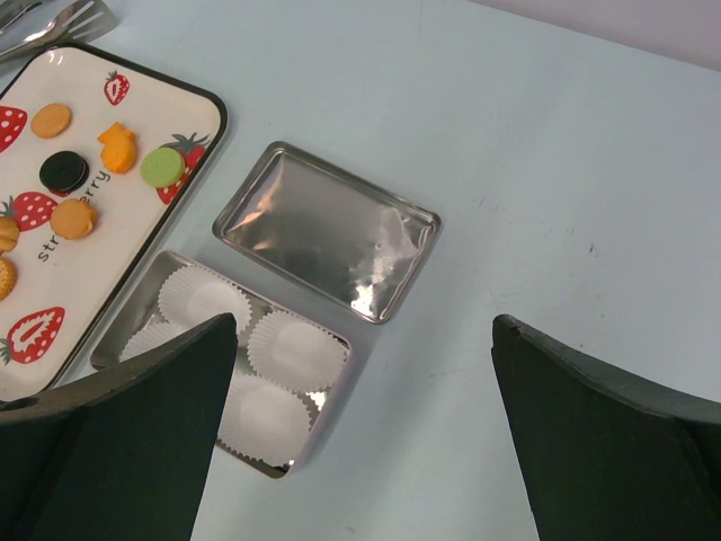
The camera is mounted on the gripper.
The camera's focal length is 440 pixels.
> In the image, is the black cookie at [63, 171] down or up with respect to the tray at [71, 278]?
up
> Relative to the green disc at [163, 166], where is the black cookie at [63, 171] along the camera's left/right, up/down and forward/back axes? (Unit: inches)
left: 4.2, down: 0.2, forward: 0.2
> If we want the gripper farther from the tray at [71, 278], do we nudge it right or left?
right
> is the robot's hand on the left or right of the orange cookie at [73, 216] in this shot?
right
